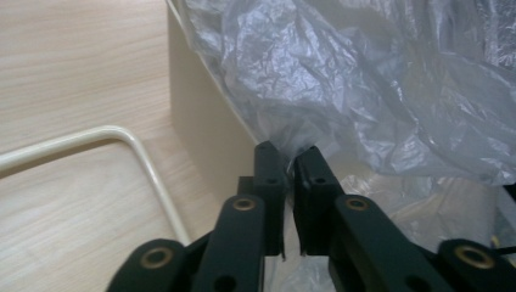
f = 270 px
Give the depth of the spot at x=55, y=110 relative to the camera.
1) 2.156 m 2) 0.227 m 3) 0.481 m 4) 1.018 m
2
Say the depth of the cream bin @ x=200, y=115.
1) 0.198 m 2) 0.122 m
1
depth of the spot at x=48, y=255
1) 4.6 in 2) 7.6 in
2
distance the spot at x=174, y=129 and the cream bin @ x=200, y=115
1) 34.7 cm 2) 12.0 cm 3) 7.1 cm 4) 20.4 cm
3
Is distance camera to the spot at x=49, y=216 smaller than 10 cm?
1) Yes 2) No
2
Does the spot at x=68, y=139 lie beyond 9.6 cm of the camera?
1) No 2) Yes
2
